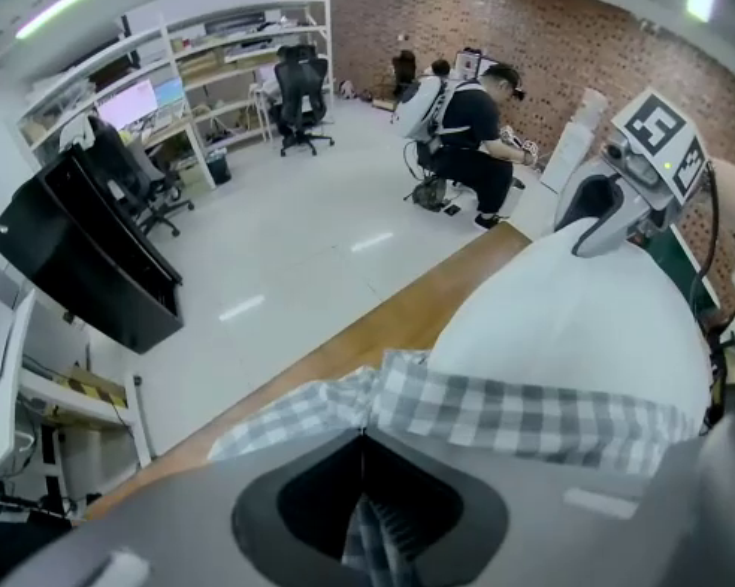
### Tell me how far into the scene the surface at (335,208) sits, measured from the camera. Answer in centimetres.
165.2

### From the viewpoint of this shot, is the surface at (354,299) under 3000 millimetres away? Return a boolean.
True

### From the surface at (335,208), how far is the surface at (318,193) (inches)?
10.3

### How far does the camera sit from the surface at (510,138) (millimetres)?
1311

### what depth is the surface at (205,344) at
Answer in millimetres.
996

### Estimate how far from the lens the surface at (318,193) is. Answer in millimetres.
1768

